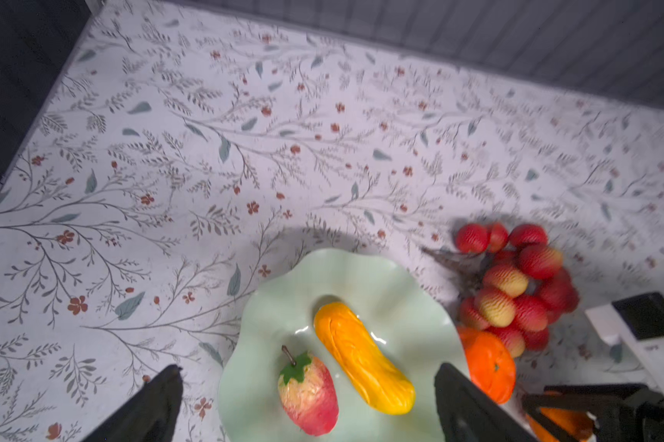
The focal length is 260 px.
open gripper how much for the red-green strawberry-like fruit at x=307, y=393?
Approx. 5.0 cm
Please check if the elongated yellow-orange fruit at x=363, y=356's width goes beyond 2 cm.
Yes
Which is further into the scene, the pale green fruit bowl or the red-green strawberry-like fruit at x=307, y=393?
The pale green fruit bowl
